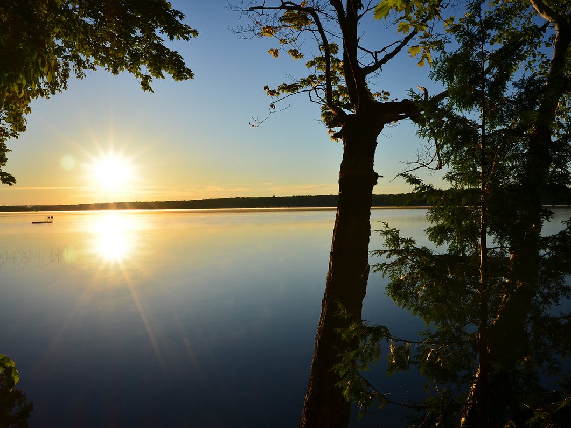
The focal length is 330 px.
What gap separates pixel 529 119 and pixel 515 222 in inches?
50.4

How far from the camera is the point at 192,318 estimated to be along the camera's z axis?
53.7ft

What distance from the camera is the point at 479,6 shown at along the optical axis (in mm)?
3997

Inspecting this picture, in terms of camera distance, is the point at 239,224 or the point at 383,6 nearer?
the point at 383,6

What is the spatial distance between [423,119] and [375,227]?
4164 centimetres

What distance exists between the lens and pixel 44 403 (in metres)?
9.69

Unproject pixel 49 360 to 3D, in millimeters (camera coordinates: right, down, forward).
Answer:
(-8481, 5306, 12202)

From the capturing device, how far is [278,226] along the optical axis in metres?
67.1

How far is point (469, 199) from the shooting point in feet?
13.8

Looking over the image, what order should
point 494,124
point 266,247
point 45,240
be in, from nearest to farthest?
point 494,124, point 266,247, point 45,240

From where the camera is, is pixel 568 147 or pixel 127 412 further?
pixel 127 412

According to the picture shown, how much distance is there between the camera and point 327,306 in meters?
5.69

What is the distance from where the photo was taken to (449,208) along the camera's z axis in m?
4.36

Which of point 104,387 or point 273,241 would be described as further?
point 273,241

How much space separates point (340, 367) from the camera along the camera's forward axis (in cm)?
436

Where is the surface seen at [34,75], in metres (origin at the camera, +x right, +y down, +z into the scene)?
(-3.16, -1.74, 4.28)

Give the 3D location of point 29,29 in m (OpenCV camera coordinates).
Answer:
(-3.31, -2.39, 4.39)

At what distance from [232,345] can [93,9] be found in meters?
11.5

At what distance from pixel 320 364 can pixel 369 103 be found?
4.72 m

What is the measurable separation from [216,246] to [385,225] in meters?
37.2

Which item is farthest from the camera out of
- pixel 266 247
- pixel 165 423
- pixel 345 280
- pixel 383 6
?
pixel 266 247

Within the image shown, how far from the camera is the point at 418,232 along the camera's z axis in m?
45.6

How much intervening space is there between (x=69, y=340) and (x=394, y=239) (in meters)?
14.9
